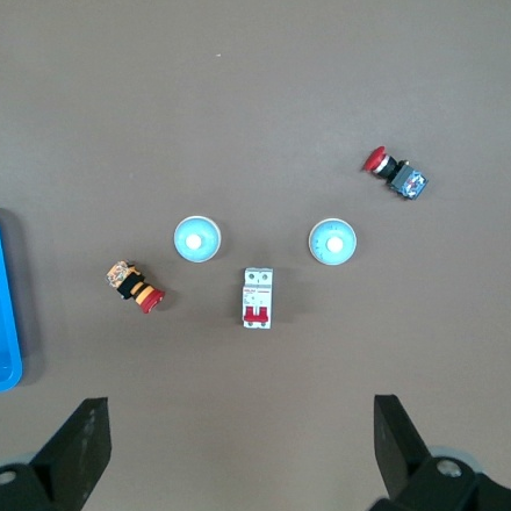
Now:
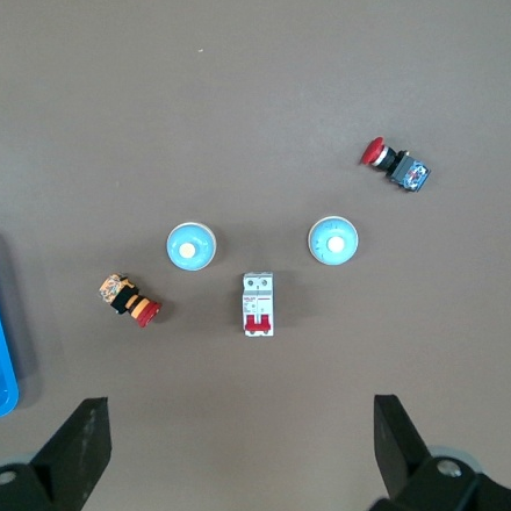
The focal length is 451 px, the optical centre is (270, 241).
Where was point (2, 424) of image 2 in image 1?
[4, 400]
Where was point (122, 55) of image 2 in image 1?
[144, 54]
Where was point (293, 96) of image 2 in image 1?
[302, 103]
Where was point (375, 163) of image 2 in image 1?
[376, 170]
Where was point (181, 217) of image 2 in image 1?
[190, 211]
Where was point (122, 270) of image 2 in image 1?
[130, 257]
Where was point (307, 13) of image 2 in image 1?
[320, 26]
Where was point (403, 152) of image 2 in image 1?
[403, 162]
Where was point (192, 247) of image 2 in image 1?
[198, 240]
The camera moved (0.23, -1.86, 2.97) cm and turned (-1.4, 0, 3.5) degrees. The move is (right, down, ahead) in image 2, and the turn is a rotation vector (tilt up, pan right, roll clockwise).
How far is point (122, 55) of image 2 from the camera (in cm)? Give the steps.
Match in image 1: (144, 54)
Lens distortion: small
With the camera's turn undone = (144, 54) rotated by (1.4, 0, -3.5) degrees = (131, 49)
Shift in x = 131 − 122 = 9 px, too small to triangulate
Estimated depth ≈ 56.4 cm
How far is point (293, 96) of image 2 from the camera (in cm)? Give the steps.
Match in image 1: (302, 103)
Lens distortion: small
With the camera's turn undone = (302, 103) rotated by (1.4, 0, -3.5) degrees = (293, 89)
Shift in y = 89 − 96 = -7 px, too small to triangulate
Estimated depth ≈ 56.7 cm
